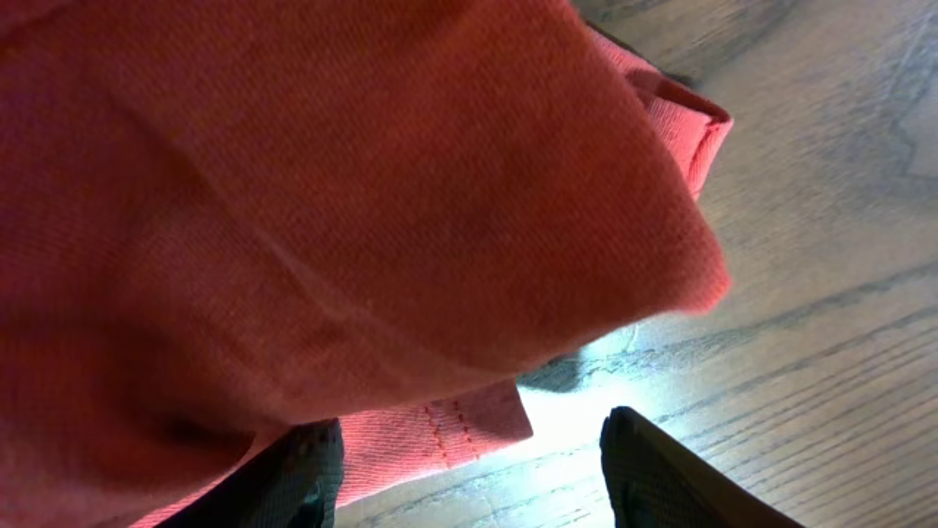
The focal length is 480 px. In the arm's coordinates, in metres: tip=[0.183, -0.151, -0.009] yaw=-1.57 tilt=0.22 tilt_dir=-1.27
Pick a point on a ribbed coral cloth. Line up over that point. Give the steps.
Ribbed coral cloth: at (346, 200)
Going straight down, the gripper lands at: (468, 432)
Error right in the picture: about -0.019 m
Error up in the picture: about 0.051 m
Picture right, in the arm's axes = (cos(yaw), sin(yaw)) = (cos(-1.57), sin(-1.57)) = (0.001, -1.000)
Picture up, in the arm's axes = (-sin(yaw), cos(yaw)) = (1.000, 0.001)
Move = error right * picture right + error up * picture up = -0.019 * (0.001, -1.000) + 0.051 * (1.000, 0.001) = (0.051, 0.019) m
Goal = tip + move = (0.183, -0.151) + (0.051, 0.019) = (0.234, -0.132) m
Length of the move = sqrt(0.051^2 + 0.019^2) = 0.054 m
Already lined up (within 0.02 m)? 0.054 >= 0.02, so no
